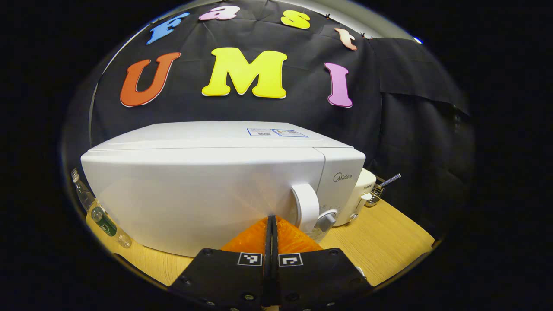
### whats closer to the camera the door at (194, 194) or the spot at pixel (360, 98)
the door at (194, 194)

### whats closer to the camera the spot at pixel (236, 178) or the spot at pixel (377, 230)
the spot at pixel (236, 178)

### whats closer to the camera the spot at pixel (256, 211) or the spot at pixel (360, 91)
the spot at pixel (256, 211)

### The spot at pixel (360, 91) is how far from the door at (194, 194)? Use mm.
895 mm

